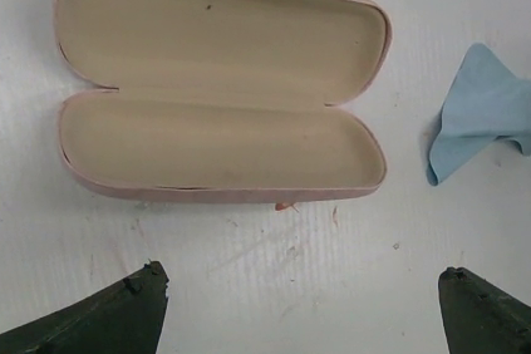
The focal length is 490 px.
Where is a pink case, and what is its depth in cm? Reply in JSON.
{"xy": [224, 67], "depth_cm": 25.3}
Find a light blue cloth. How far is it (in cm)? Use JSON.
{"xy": [491, 104], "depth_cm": 35.3}
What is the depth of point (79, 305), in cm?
10.9
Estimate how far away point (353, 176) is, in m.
0.263
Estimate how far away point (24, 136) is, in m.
0.218
